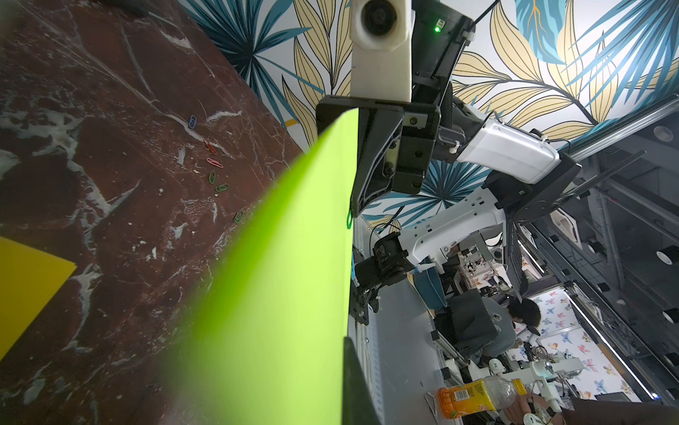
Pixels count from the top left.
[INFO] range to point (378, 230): 91.7 cm
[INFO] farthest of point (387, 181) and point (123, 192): point (123, 192)
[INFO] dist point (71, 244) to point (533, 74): 90.7 cm
